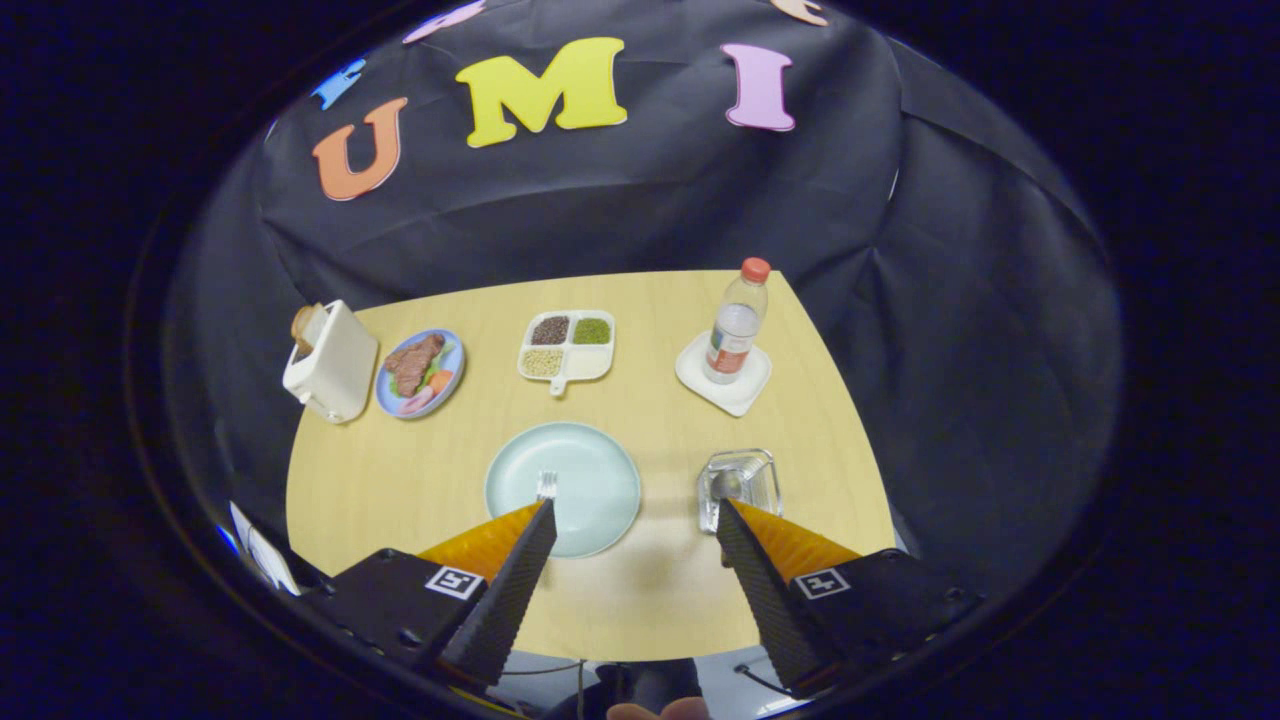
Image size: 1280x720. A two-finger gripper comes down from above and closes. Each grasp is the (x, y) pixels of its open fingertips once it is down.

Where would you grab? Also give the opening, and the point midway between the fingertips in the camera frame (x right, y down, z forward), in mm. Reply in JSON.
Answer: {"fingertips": [[726, 282], [775, 283]], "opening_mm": 62, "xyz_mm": [117, -110, 343]}

